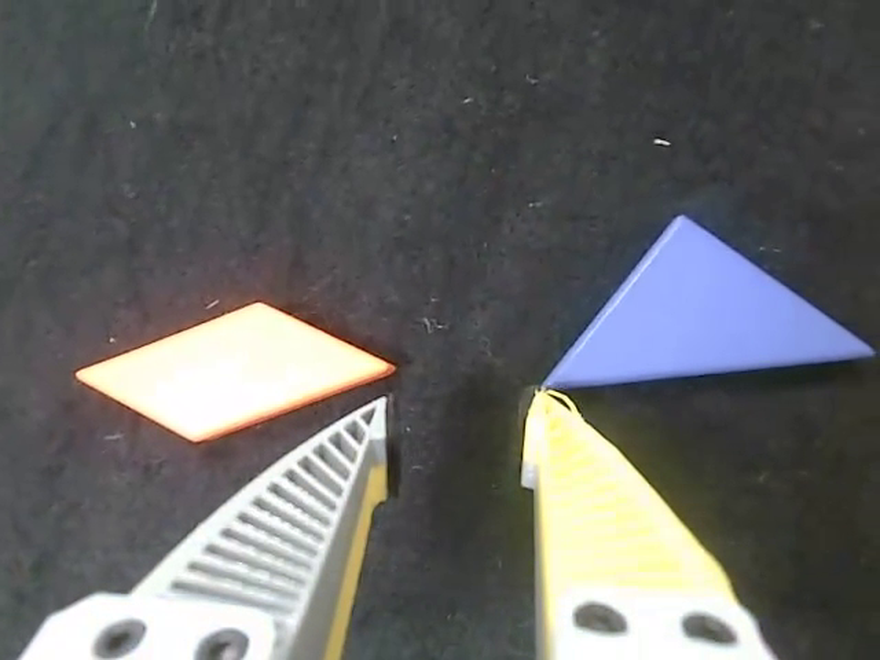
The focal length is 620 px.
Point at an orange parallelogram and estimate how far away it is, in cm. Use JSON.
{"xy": [235, 369], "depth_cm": 15.6}
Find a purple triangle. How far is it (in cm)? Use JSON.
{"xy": [701, 310], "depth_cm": 13.2}
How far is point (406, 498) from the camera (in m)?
0.150
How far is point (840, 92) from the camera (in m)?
0.142
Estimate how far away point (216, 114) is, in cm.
16.8
